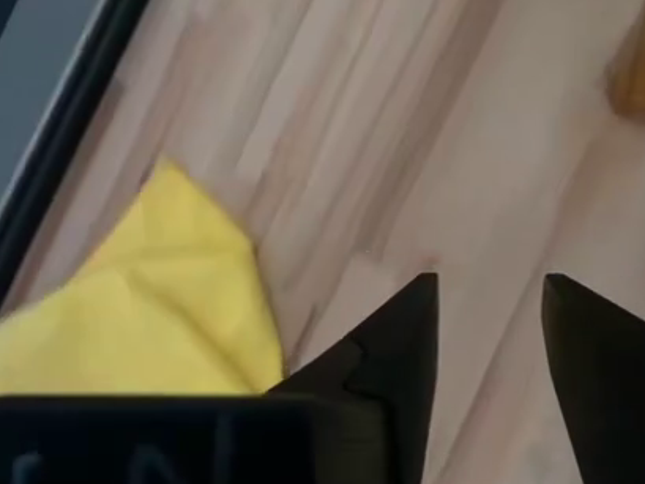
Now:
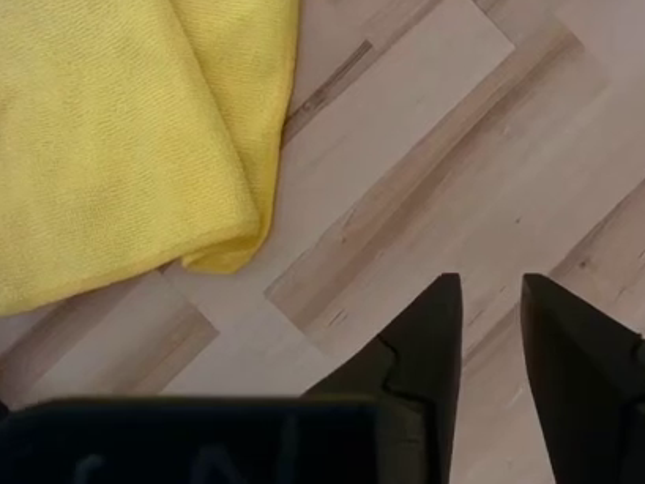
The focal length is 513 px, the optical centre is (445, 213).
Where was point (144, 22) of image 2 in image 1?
[186, 350]
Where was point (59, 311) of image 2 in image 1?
out of view
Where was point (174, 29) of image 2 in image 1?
[203, 347]
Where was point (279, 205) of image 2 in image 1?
hidden
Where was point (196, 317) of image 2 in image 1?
out of view
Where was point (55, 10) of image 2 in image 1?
[138, 360]
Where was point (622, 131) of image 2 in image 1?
[483, 300]
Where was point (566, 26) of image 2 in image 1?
[425, 251]
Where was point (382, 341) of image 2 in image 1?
on the gripper
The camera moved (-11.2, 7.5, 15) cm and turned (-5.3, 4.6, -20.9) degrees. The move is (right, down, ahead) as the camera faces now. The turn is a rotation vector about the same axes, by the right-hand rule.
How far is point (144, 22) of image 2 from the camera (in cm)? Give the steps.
Match in image 1: (186, 350)
Lens distortion: small
Without the rotation = (186, 350) rotated by (5.3, -4.6, 20.9) degrees = (111, 195)
Shift in y = 195 - 22 = 173 px
Pixels from centre = 195 - 213 = -18 px
Depth = (focal length · move down - pixels from centre · move ahead) / shift = (513 · 7.5 - (-18) · 15) / 173 = (3847.5 - (-270)) / 173 = 4117.5 / 173 = 23.8 cm
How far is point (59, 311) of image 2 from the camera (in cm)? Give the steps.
Match in image 1: out of view, so can't triangulate
Estimated depth ≈ 25.5 cm
